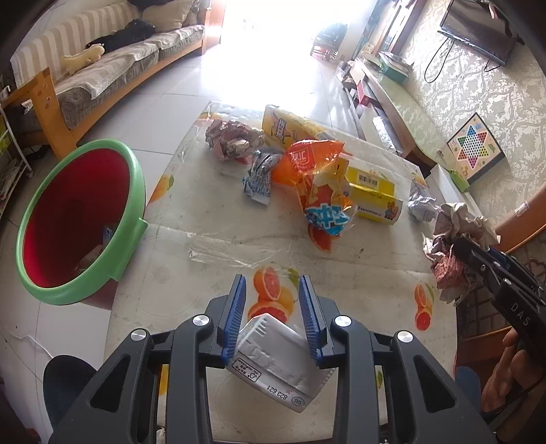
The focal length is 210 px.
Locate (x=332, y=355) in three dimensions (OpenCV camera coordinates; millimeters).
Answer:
(21, 45, 64)

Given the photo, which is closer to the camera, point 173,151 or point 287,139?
point 287,139

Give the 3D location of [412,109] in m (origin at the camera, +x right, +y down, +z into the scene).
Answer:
(0.820, -0.711, 0.888)

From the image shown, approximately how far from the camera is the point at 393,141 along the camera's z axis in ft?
2.69

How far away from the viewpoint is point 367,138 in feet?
3.53

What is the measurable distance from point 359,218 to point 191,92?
1421 mm

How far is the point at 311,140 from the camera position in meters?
0.26

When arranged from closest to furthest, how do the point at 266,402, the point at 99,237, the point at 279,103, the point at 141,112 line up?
1. the point at 266,402
2. the point at 99,237
3. the point at 141,112
4. the point at 279,103

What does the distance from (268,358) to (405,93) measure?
181.5cm

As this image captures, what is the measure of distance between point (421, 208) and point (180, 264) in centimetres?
39.6

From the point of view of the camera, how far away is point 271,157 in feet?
0.92

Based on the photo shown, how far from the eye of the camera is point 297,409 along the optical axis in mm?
72

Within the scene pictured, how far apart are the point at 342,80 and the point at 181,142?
227.1 cm

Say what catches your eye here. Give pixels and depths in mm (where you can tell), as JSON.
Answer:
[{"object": "yellow box", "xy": [372, 195], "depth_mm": 280}, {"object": "table", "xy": [212, 212], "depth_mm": 253}, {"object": "green-rimmed red bin", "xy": [75, 222]}, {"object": "orange snack bag", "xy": [317, 178], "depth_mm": 224}, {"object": "milk carton", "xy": [273, 355], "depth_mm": 89}]

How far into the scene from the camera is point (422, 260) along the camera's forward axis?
11.73 inches

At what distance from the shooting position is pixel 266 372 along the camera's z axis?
0.272ft

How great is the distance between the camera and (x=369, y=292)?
248 millimetres

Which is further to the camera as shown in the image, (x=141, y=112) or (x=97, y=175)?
(x=141, y=112)
